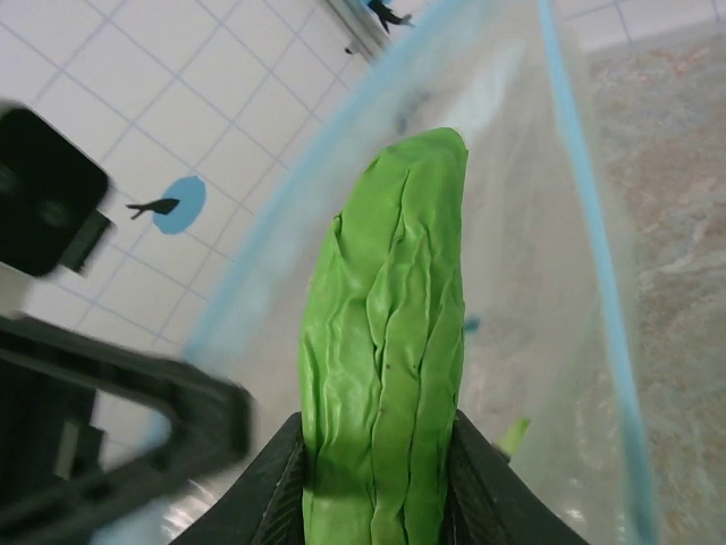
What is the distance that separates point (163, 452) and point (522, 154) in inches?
18.31

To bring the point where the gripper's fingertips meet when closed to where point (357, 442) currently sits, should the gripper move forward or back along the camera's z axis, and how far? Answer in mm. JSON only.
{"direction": "back", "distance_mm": 17}

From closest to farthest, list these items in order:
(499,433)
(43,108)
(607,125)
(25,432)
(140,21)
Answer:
(25,432)
(499,433)
(607,125)
(43,108)
(140,21)

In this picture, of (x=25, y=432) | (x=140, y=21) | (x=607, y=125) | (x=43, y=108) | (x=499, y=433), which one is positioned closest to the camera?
(x=25, y=432)

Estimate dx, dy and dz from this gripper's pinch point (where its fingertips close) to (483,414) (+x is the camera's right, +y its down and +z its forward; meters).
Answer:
(0.088, 0.075, 0.249)

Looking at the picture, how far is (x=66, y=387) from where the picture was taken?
118mm

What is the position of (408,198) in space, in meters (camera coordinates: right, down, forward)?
(0.008, -0.014, 0.082)

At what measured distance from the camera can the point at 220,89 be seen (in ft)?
1.906

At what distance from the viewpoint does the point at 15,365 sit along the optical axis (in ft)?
0.344

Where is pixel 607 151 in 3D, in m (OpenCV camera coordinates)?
(0.220, -0.111, 0.404)

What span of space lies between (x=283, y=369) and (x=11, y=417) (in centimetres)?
47.1

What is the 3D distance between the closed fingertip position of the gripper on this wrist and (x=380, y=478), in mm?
18

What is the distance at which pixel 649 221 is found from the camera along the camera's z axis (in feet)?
1.112

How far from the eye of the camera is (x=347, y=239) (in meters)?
0.083

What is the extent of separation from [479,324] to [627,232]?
140 mm

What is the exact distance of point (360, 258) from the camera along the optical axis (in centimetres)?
8.2

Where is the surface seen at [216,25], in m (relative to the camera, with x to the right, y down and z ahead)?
(-0.195, -0.318, 0.566)

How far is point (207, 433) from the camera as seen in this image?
0.089 meters

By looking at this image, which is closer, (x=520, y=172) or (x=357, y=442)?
(x=357, y=442)

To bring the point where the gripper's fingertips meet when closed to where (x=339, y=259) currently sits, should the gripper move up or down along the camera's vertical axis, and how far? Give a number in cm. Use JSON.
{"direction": "up", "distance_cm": 3.7}

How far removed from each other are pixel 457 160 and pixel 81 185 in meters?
0.125

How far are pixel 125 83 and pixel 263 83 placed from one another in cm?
17.5

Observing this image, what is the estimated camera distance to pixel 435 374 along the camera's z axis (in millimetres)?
78

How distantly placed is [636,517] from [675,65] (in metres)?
0.389

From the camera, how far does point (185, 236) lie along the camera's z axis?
583mm

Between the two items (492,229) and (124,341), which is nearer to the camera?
(492,229)

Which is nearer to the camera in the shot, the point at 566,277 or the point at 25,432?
the point at 25,432
